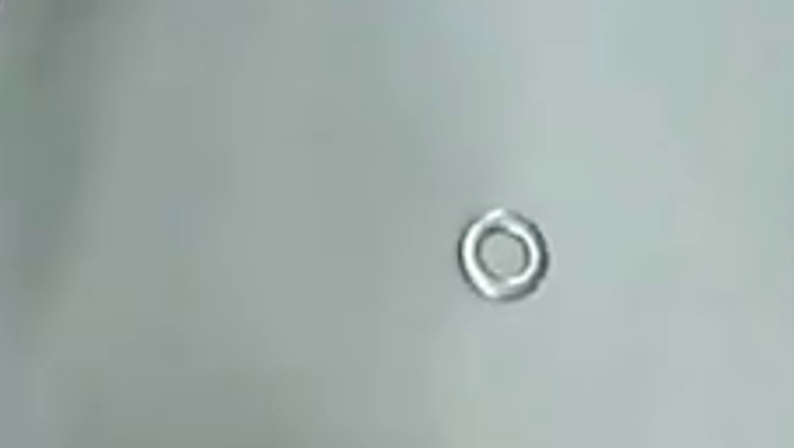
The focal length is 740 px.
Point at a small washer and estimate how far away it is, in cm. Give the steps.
Location: (498, 232)
Edges: (471, 224), (535, 289)
Size in the image = sqrt((535 - 471)^2 + (289 - 224)^2) = 91 px
True size ≈ 1.9 cm
Depth = focal length * true size / size in the image = 740 * 1.9 / 91 = 15.5 cm
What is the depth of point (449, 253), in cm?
15.1
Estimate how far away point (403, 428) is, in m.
0.14
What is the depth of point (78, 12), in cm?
16.8
